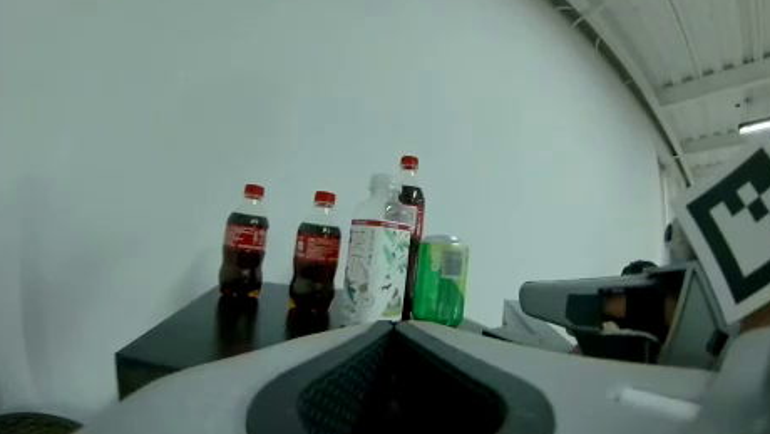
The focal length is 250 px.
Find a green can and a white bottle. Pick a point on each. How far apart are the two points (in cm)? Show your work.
Green can: pixel (442, 257), depth ≈ 28.6 cm
White bottle: pixel (379, 250), depth ≈ 26.1 cm
Difference across the image ≈ 7.4 cm
Depth difference = 28.6 - 26.1 = 2.5 cm
Distance = √(difference across the image² + depth difference²) = √(7.4² + 2.5²) = 7.8 cm
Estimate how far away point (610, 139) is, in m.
1.360
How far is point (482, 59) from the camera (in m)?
0.858
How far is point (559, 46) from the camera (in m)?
1.199
